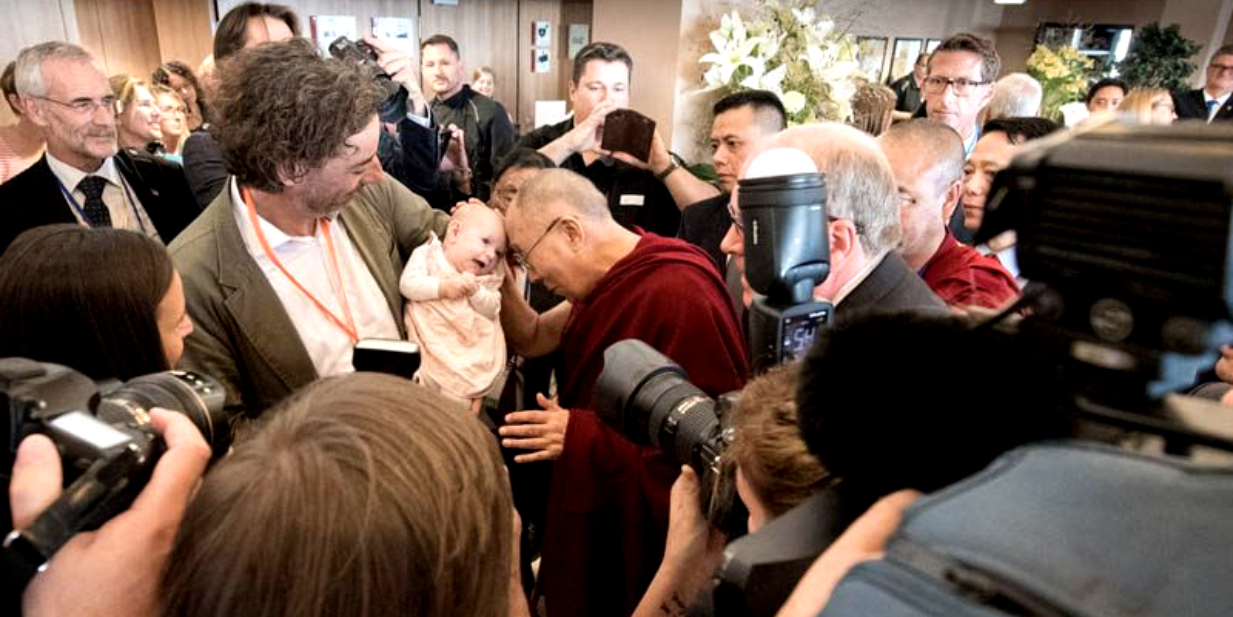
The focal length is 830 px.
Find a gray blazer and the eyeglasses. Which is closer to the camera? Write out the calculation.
Gray blazer: pixel (255, 307), depth ≈ 129.9 cm
Eyeglasses: pixel (85, 104), depth ≈ 172.4 cm
Compare the depths: 129.9 < 172.4
Closer to the camera: gray blazer
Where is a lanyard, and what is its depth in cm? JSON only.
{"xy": [333, 261], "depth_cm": 142.9}
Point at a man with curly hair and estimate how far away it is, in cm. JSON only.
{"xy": [296, 227], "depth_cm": 136.7}
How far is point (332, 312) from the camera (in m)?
1.392
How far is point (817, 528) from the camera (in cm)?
60.3
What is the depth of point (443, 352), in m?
1.689
